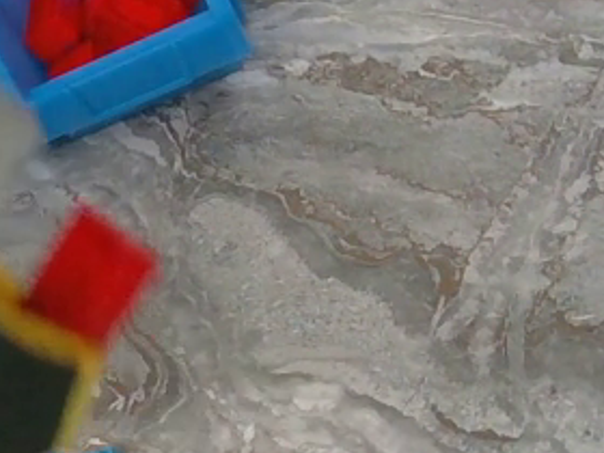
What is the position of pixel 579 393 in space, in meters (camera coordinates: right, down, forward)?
(0.117, 0.071, 0.364)

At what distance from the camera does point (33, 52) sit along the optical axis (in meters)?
0.557

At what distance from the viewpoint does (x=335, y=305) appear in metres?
0.427

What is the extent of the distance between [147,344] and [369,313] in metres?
0.122

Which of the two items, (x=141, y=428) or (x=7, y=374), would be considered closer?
(x=7, y=374)

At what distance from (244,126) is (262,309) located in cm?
13.3

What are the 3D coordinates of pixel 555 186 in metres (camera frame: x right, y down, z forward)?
(0.123, -0.019, 0.428)

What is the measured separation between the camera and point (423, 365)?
39.4cm

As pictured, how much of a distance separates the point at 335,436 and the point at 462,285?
3.75 inches

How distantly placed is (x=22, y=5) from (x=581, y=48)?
35.7cm

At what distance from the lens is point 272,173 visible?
1.612 feet

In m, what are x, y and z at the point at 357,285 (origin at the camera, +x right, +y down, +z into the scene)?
(0.027, 0.030, 0.430)

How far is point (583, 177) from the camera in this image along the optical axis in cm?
42.6

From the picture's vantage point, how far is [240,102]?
535mm

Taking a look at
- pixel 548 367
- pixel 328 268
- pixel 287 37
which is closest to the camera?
pixel 548 367

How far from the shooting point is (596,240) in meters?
0.405

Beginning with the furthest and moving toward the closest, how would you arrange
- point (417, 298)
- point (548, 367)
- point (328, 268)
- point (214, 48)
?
1. point (214, 48)
2. point (328, 268)
3. point (417, 298)
4. point (548, 367)

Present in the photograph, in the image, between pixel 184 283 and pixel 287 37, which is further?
pixel 287 37

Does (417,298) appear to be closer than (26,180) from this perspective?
Yes

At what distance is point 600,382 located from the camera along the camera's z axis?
14.37 inches

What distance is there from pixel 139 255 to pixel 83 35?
1.056 feet

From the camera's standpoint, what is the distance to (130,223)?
1.657ft

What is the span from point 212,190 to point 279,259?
7.2cm
